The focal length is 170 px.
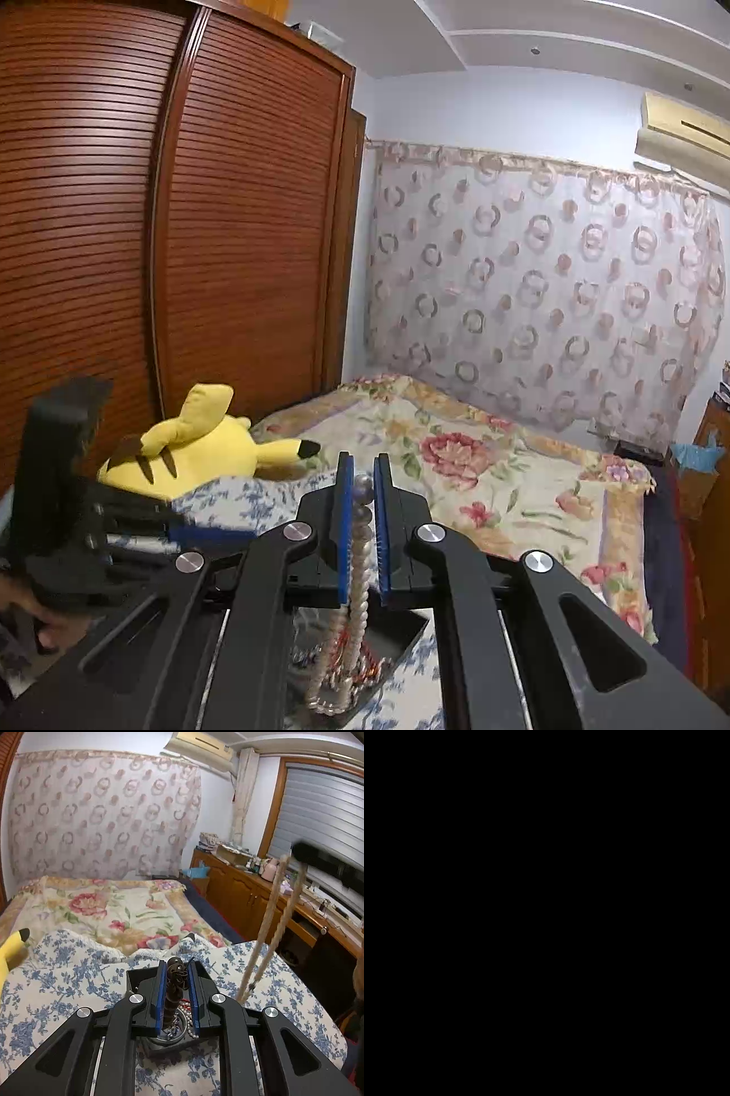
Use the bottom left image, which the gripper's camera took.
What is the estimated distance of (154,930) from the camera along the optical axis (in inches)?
34.92

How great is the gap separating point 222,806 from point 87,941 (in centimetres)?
234.7

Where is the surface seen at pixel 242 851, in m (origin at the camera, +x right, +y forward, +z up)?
(0.650, 1.689, 0.672)

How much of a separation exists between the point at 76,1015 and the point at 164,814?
2.141 metres

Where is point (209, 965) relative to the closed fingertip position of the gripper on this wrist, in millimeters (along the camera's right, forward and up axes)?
(65, 238, -73)

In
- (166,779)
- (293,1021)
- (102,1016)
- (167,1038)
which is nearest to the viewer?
(102,1016)

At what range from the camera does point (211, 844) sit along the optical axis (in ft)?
6.732

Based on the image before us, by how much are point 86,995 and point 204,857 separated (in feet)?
6.907

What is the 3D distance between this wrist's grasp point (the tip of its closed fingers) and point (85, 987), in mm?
218

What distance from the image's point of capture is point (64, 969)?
0.256 metres

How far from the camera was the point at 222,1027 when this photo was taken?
0.203 ft

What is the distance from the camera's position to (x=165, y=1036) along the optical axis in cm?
17.6

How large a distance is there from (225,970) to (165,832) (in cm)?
195.5

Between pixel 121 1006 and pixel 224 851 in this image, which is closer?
pixel 121 1006

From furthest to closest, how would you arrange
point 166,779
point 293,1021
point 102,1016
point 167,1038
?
point 166,779
point 293,1021
point 167,1038
point 102,1016

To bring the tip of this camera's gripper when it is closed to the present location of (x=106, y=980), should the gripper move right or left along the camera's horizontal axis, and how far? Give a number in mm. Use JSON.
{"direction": "left", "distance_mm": 131}

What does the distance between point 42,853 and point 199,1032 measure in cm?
214.4

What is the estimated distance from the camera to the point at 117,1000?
243 mm

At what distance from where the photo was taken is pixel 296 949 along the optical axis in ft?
4.368

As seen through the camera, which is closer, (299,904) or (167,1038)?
(167,1038)

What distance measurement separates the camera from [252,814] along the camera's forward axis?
1.829 m

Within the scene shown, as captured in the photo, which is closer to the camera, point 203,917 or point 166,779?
point 203,917

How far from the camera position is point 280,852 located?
166.9 cm

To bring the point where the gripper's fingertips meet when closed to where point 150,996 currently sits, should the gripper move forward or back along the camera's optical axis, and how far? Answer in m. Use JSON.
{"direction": "back", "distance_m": 0.046}

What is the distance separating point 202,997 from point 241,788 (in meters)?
2.421

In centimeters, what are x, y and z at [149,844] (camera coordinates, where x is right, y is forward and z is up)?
(-38.9, 194.7, 83.9)

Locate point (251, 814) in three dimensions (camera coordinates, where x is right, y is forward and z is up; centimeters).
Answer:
(89.7, 184.0, 129.9)
